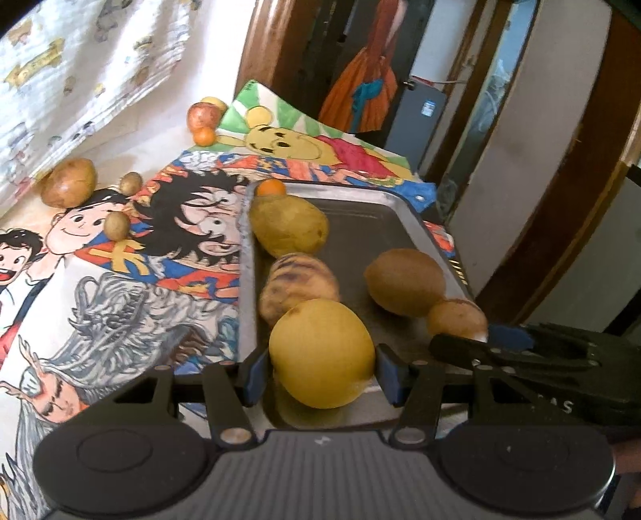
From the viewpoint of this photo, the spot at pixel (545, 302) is 26.9 inches away.
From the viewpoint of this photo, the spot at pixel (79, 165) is 8.5 inches away.
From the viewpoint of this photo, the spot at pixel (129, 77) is 9.8 inches away.
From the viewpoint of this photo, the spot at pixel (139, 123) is 13.8 inches away.
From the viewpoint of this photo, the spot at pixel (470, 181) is 58.7 inches away.
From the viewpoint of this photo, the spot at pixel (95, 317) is 6.1 inches away.
